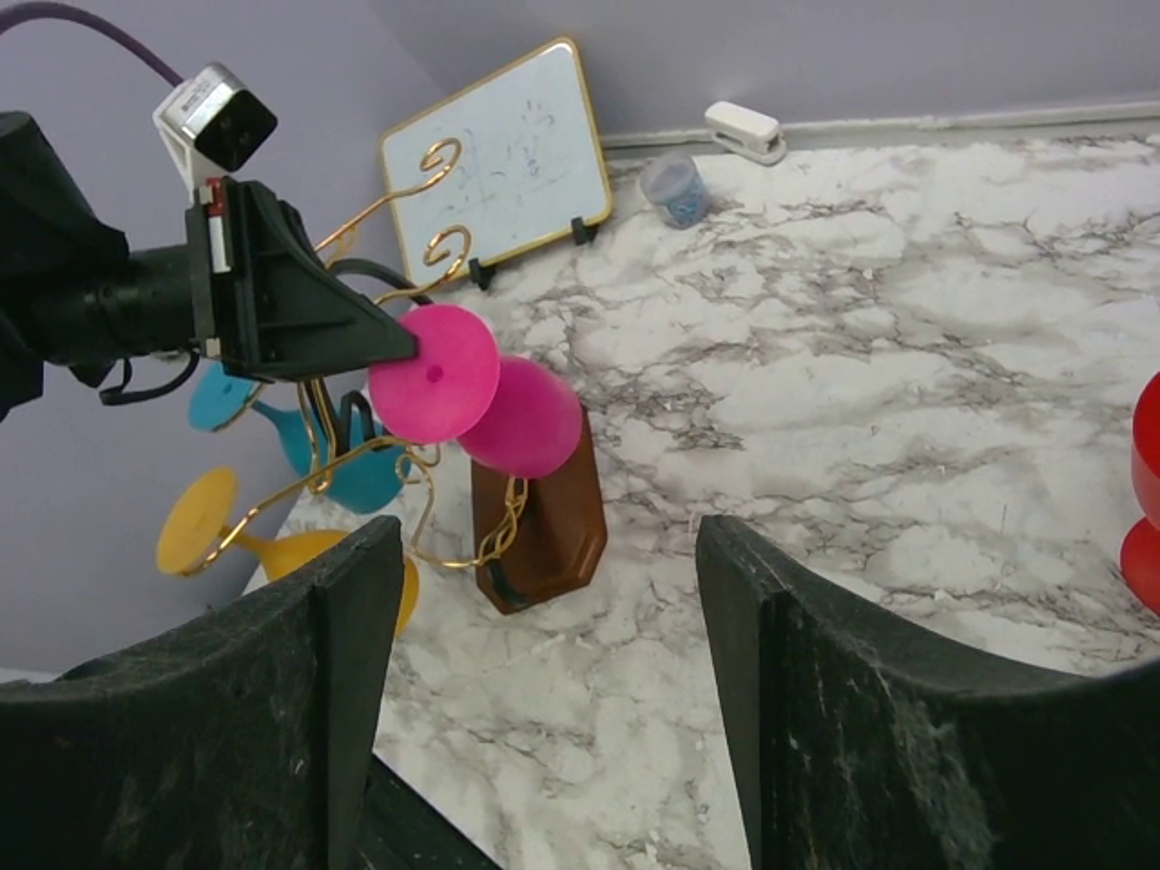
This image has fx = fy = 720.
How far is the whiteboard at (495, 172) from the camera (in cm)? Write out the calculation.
True span ≈ 21.1 cm
Endpoints: (465, 90), (525, 250)
Span in pixels = √((525 − 465)² + (250 − 90)²) = 171 px
Depth = focal length × true span / span in pixels = 720 × 21.1 / 171 = 88.8 cm
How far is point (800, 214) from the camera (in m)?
0.68
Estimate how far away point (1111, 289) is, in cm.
49.4
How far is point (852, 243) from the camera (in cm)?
62.8
